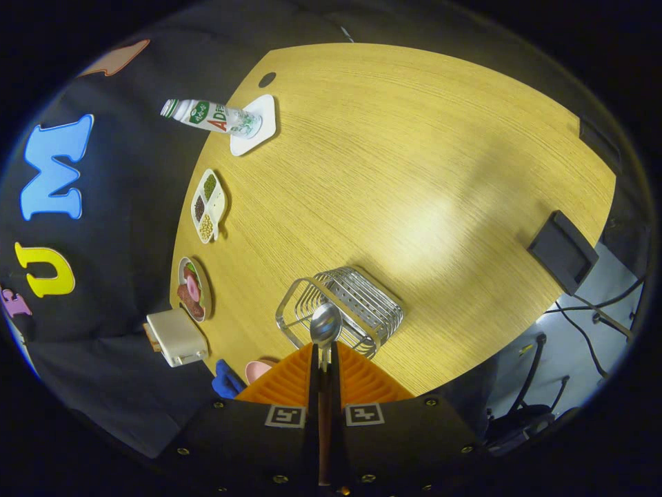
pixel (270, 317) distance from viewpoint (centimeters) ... 38
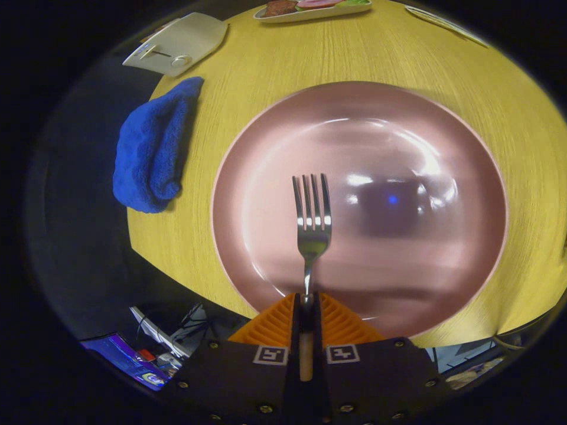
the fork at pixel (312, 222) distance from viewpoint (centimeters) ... 13
